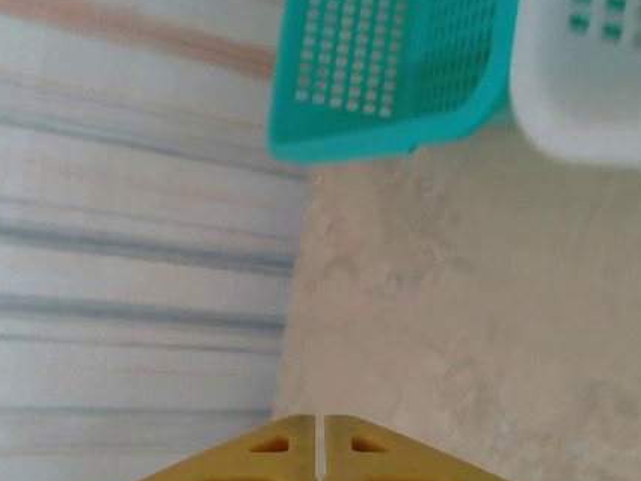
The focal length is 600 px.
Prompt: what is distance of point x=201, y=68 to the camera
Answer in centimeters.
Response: 64.5 centimeters.

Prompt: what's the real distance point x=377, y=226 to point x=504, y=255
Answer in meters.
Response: 0.153 meters.

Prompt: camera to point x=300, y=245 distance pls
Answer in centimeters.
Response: 63.7 centimeters.

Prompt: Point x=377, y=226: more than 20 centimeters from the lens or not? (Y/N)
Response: Y.

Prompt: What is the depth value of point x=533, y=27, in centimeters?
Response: 21.3 centimeters.

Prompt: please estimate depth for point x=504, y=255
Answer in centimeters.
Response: 36.0 centimeters.

